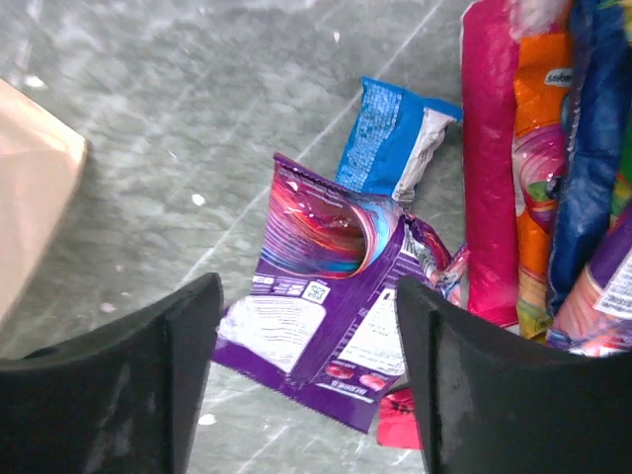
What is the distance between the camera and the spot at (277,34) (centimetres)?
The depth is 22.9 cm.
For this image, determine the depth of the spot at (260,39). Use centimetres.
It's 22.9 cm away.
Check whether the distance from the camera to the spot at (613,314) exceeds 7 cm.
yes
Say the depth of the spot at (358,167). Use centimetres.
The camera is 23.0 cm from the spot at (358,167).
please estimate depth for the spot at (539,355)
Use centimetres.
It's roughly 7.0 cm from the lens.
How much distance separates the camera from the spot at (158,306) (centimetres)?
Estimated at 10.2 cm.
